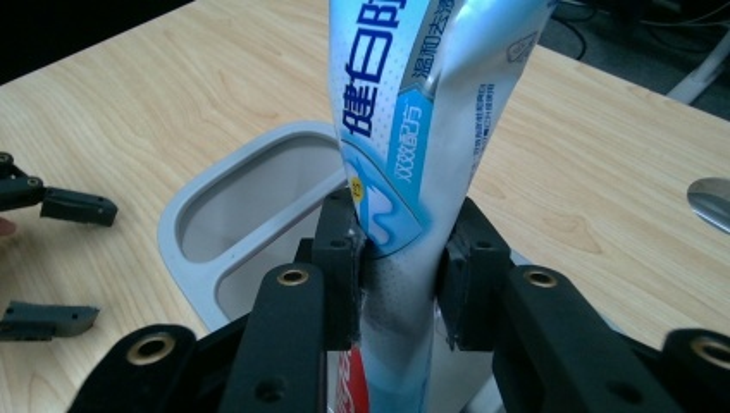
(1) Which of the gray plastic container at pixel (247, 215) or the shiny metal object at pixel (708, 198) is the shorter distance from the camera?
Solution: gray plastic container
